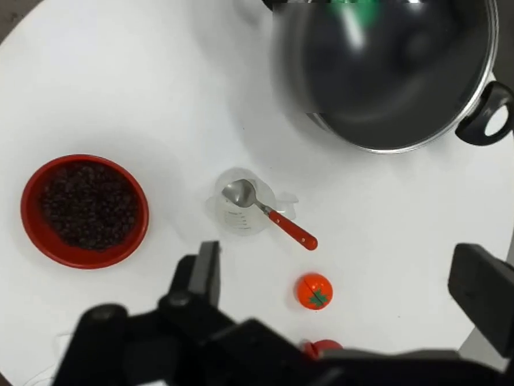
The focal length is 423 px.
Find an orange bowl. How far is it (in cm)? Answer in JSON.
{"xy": [58, 245], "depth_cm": 58.6}
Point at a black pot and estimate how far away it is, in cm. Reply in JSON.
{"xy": [404, 75], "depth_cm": 61.2}
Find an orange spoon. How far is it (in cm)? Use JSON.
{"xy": [279, 219], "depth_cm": 56.1}
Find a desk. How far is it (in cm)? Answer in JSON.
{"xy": [144, 98], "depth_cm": 57.1}
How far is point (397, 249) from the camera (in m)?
0.715
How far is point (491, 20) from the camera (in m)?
0.524
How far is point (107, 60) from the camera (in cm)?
54.9
